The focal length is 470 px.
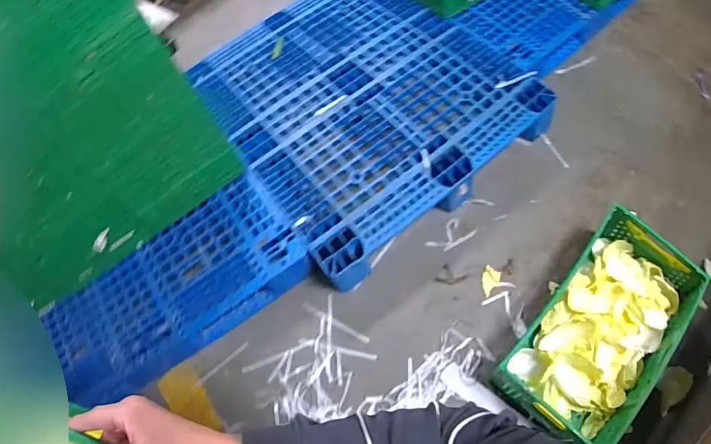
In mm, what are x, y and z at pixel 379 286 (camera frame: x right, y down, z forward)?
(77, 196, 1406)

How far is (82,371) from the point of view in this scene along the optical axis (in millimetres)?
1231

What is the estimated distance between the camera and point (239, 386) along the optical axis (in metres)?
1.293

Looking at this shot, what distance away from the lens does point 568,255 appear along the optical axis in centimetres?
135.5

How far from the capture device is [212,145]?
4.363 ft

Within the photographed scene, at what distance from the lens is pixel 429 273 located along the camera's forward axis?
1416 millimetres

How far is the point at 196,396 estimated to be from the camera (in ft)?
4.225

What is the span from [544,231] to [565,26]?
2.832 ft

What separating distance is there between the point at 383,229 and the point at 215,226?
1.756 feet

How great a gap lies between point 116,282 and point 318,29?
122.3 cm

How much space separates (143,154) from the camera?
1180 millimetres

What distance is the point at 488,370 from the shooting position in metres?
1.259

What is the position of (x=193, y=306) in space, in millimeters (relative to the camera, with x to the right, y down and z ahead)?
(-475, 259, 1310)

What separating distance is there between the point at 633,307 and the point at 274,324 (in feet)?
3.552

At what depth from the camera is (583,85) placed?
4.932 feet

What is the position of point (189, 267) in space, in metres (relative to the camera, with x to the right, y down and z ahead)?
(-0.505, 0.145, 1.359)
